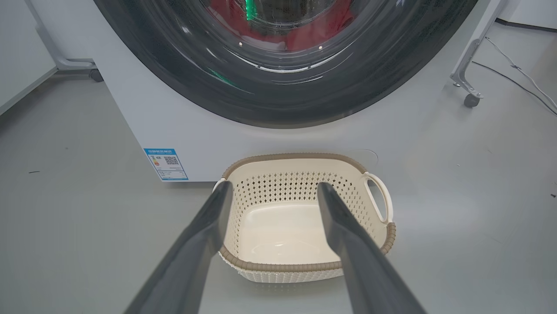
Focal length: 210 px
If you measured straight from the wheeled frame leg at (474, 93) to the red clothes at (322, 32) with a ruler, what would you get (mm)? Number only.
915
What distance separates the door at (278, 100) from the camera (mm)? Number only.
308
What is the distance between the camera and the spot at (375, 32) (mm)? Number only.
284
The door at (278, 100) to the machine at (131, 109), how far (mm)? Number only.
223
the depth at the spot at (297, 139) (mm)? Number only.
406
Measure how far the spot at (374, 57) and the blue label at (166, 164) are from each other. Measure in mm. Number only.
392
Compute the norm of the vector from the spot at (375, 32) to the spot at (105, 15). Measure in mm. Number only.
326
